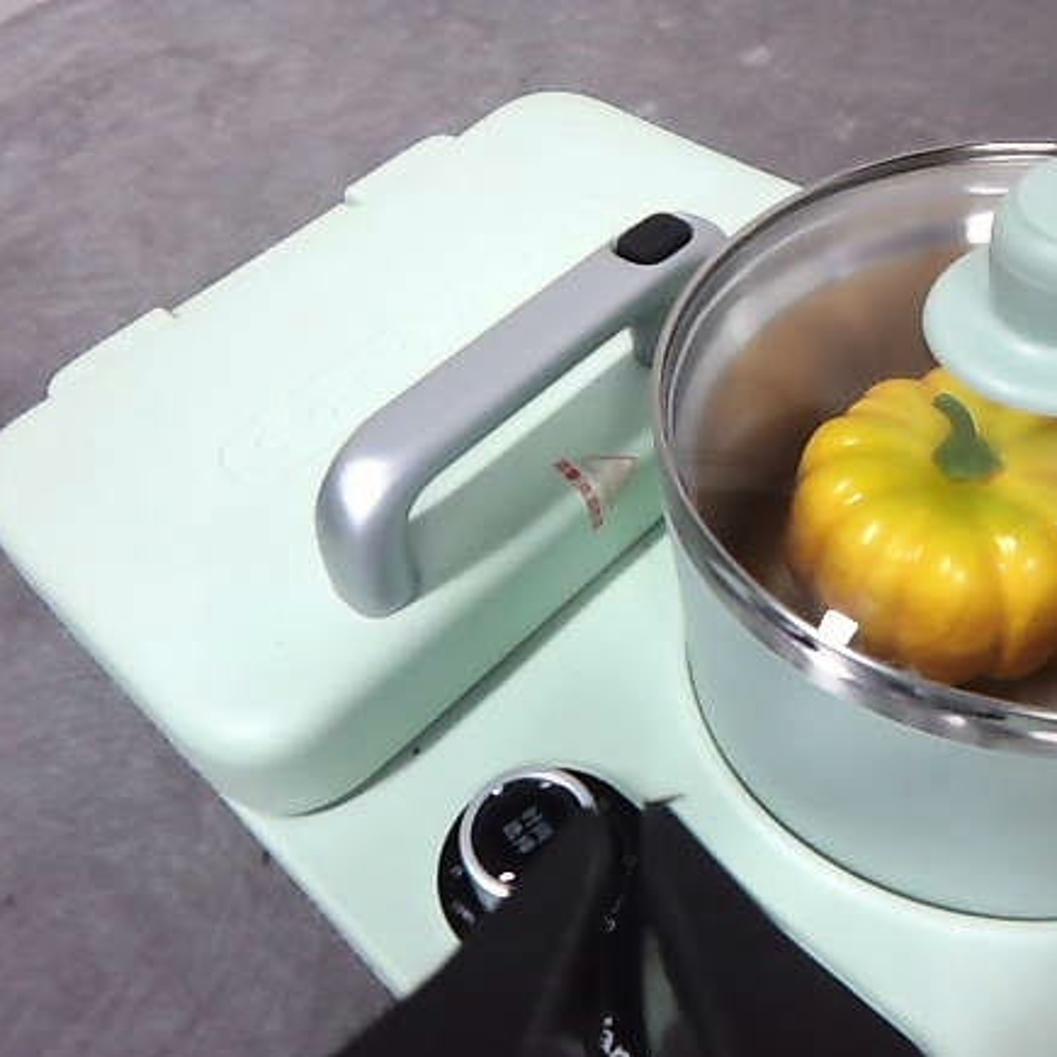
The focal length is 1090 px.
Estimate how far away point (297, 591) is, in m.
0.28
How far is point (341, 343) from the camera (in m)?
0.34
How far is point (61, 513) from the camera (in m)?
0.31
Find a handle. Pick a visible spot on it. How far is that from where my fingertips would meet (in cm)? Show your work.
Where the fingertips would meet: pixel (628, 842), depth ≈ 12.3 cm
Handle: pixel (618, 290), depth ≈ 28.3 cm
Forward = object depth - fingertip depth = 28.3 - 12.3 = 16.0 cm
Right of the fingertips ≈ -0.1 cm
Down from the fingertips ≈ -10.4 cm
Total distance = sqrt(forward^2 + right^2 + down^2) = sqrt(16.0^2 + (-0.1)^2 + (-10.4)^2) = 19.1 cm
